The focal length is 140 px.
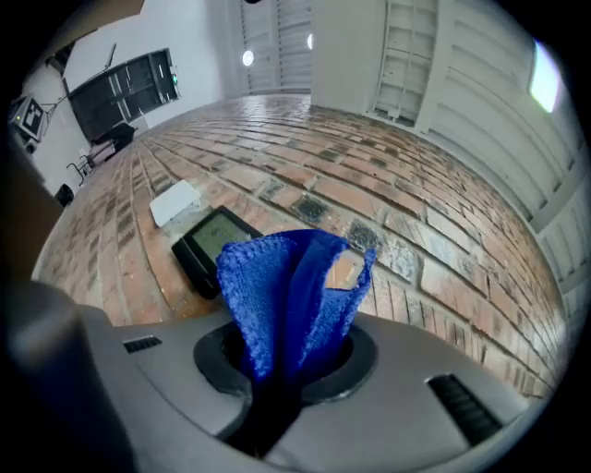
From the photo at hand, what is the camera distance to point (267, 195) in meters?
0.209

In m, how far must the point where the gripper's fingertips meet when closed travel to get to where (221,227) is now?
0.112

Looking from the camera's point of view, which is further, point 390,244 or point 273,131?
point 273,131

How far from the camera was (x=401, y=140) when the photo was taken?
1.379 feet

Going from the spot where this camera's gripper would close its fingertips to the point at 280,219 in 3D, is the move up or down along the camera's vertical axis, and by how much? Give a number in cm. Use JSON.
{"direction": "up", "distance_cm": 7.1}

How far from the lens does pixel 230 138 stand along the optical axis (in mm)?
392

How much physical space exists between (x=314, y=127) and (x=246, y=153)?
301 mm

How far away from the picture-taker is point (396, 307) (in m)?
0.114

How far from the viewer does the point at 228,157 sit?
0.979ft

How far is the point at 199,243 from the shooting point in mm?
142

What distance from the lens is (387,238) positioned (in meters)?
0.162

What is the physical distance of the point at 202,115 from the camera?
921 millimetres

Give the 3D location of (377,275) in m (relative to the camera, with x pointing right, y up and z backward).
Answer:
(0.088, -0.046, -0.135)

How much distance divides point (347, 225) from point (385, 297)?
0.096 meters

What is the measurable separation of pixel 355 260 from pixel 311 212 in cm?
8.6

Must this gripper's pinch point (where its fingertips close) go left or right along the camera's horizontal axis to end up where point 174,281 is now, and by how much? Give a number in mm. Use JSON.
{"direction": "left", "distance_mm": 133}

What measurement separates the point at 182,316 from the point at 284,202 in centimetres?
18.8

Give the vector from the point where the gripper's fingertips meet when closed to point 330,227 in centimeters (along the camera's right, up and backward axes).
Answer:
(5.0, 6.0, -6.5)

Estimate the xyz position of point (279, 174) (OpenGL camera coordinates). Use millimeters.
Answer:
(-31, 109, -244)

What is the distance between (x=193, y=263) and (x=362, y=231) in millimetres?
202

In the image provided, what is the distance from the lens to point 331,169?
255mm

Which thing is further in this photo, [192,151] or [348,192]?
[192,151]

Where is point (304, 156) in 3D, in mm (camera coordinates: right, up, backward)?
(18, 170, -287)

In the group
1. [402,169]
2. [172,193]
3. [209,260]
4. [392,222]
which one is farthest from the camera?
[402,169]

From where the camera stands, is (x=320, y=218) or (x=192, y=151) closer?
(x=320, y=218)

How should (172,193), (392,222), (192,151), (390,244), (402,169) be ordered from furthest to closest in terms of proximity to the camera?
(192,151)
(402,169)
(172,193)
(392,222)
(390,244)

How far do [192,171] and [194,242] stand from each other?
0.241 meters
